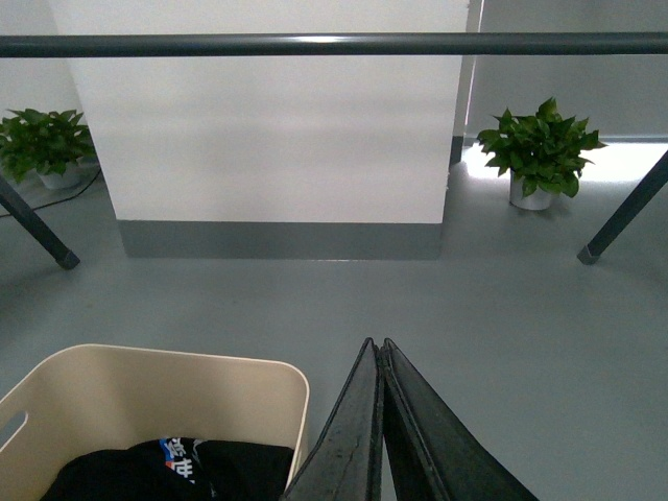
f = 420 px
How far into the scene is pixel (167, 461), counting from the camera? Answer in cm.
60.9
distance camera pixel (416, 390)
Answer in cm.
7.9
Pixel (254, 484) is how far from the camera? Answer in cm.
55.7
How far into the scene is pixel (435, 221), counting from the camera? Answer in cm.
114.8
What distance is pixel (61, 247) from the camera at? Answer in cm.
115.8
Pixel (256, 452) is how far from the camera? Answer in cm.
60.5
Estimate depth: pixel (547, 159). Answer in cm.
136.0
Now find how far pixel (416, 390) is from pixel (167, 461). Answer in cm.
65.4
